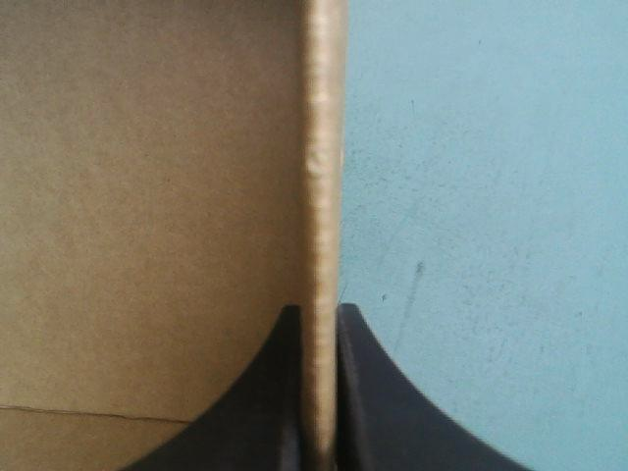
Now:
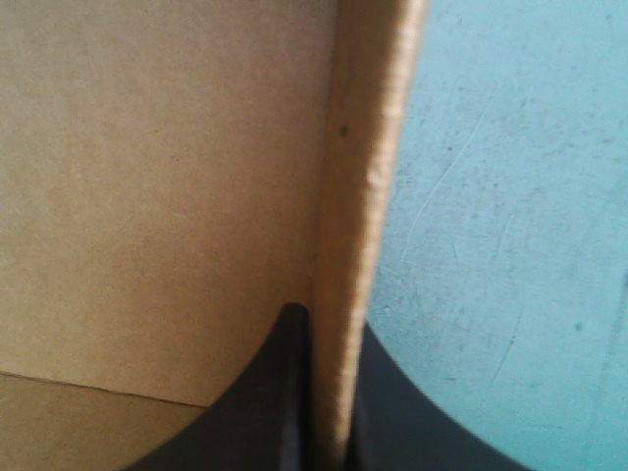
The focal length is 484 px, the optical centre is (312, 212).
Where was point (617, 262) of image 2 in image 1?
[412, 254]
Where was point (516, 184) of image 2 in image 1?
[346, 202]
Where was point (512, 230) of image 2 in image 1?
[342, 231]
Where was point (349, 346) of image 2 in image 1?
moved
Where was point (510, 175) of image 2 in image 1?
[342, 196]
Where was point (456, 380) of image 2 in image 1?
hidden
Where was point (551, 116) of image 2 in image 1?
[369, 160]
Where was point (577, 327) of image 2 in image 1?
[385, 296]
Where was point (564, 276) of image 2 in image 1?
[376, 262]
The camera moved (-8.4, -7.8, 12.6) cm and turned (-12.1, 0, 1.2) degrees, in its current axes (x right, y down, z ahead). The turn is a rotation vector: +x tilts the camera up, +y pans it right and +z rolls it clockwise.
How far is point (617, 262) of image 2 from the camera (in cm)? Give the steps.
In image 1: (412, 254)
Lens distortion: small
With the camera's turn undone = (412, 254) rotated by (12.1, 0, -1.2) degrees = (412, 149)
Parallax in x = 412 - 617 = -205 px
Pixels from centre = 412 - 312 = 100 px
Depth = (focal length * move right - pixels from centre * move ahead) / parallax = (484 * (-8.4) - 100 * 12.6) / (-205) = (-4065.6 - 1260) / (-205) = -5325.6 / (-205) = 26.0 cm
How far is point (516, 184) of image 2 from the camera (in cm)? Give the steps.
In image 1: (346, 202)
Lens distortion: small
With the camera's turn undone = (346, 202) rotated by (12.1, 0, -1.2) degrees = (346, 97)
Parallax in x = 346 - 516 = -170 px
Pixels from centre = 346 - 312 = 34 px
Depth = (focal length * move right - pixels from centre * move ahead) / parallax = (484 * (-8.4) - 34 * 12.6) / (-170) = (-4065.6 - 428.4) / (-170) = -4494 / (-170) = 26.4 cm
